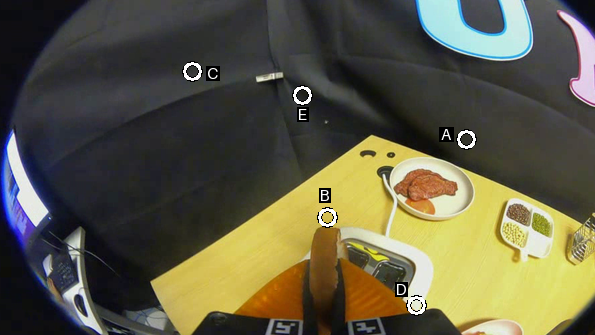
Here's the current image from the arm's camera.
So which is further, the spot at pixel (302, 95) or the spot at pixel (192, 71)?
the spot at pixel (302, 95)
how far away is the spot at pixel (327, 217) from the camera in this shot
429 mm
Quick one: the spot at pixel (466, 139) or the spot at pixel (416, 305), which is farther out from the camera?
the spot at pixel (466, 139)
